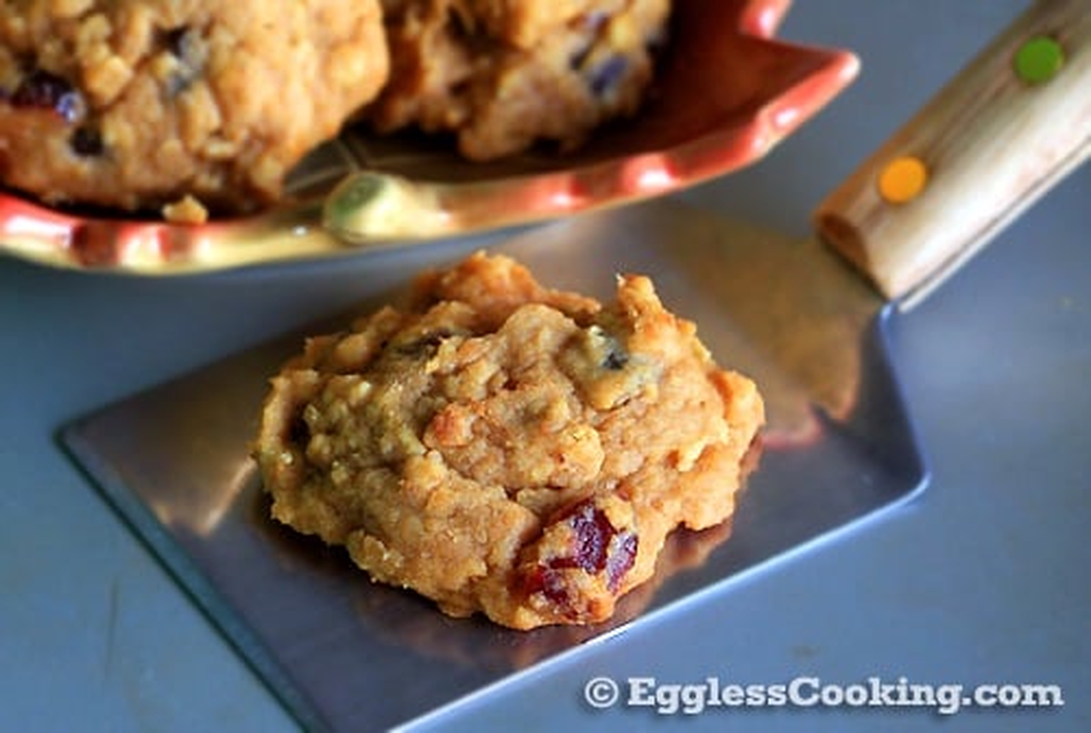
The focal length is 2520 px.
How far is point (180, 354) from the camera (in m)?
0.349
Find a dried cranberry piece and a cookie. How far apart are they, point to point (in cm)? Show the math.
Dried cranberry piece: pixel (585, 555), depth: about 30.6 cm
Cookie: pixel (507, 441), depth: about 31.1 cm
Gap in the image plane: about 1.7 cm
Depth gap = 31.1 - 30.6 = 0.5 cm
Distance = sqrt(gap in the image plane^2 + depth gap^2) = sqrt(1.7^2 + 0.5^2) = 1.8 cm
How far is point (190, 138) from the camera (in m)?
0.333
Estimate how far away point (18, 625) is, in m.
0.314
